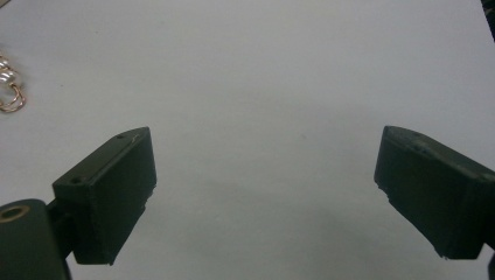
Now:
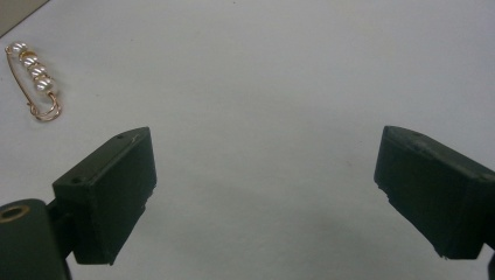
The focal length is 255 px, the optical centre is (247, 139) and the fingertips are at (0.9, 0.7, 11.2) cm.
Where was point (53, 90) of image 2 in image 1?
[16, 82]
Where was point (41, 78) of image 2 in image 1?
[3, 71]
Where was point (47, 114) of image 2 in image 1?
[10, 105]
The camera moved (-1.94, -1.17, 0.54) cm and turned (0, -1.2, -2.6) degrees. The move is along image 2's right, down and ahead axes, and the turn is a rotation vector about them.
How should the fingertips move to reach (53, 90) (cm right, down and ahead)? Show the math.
Same point in image 1: (16, 82)
Lens distortion: small
Without the rotation = (16, 82) rotated by (0, 1.2, 2.6) degrees = (28, 73)
Parallax in x = 28 - 53 = -25 px
Pixels from centre = 28 - 247 = -219 px
Depth = (focal length * move right - pixels from centre * move ahead) / parallax = (255 * (-1.94) - (-219) * 0.54) / (-25) = (-494.7 - (-118.26)) / (-25) = -376.44 / (-25) = 15.1 cm
Right of the camera = (x - centre x) * depth / focal length = (53 - 247) * 15.1 / 255 = -11.5 cm
Down from the camera = (y - centre y) * depth / focal length = (90 - 139) * 15.1 / 255 = -2.9 cm
From the fingertips = (right, down, depth) - fingertips = (-11.5, -2.9, 15.1) - (0.9, 0.7, 11.2) = (-12.4, -3.6, 3.9) cm
If I closed now, would that point be between the fingertips? no
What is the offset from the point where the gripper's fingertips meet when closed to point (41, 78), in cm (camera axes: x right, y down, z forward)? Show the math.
Same point in image 1: (3, 71)
Lens distortion: small
Without the rotation = (3, 71) rotated by (0, 1.2, 2.6) degrees = (16, 62)
Parallax in x = 16 - 41 = -25 px
Pixels from centre = 16 - 247 = -231 px
Depth = (focal length * move right - pixels from centre * move ahead) / parallax = (255 * (-1.94) - (-231) * 0.54) / (-25) = (-494.7 - (-124.74)) / (-25) = -369.96 / (-25) = 14.8 cm
Right of the camera ~ -12.1 cm
Down from the camera ~ -3.6 cm
From the fingertips = (right, down, depth) - fingertips = (-12.1, -3.6, 14.8) - (0.9, 0.7, 11.2) = (-13.0, -4.3, 3.6) cm
If I closed now, would that point be between the fingertips? no
